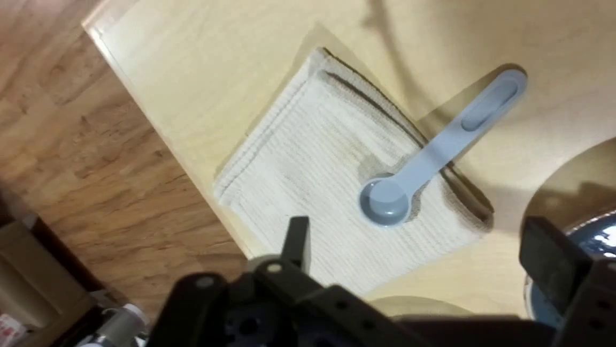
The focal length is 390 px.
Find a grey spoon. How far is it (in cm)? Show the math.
Pixel: (436, 156)
Endpoints: (368, 219), (518, 69)
Apparent size = sqrt((518 - 368)**2 + (219 - 69)**2) = 212 px
Actual size ~ 14.9 cm
Distance from the camera = focal length * actual size / apparent size = 390 * 14.9 / 212 = 27.4 cm
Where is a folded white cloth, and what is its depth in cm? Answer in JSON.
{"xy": [315, 156], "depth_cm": 32.8}
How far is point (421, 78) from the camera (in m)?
0.269
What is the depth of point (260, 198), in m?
0.386
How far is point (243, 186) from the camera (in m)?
0.385
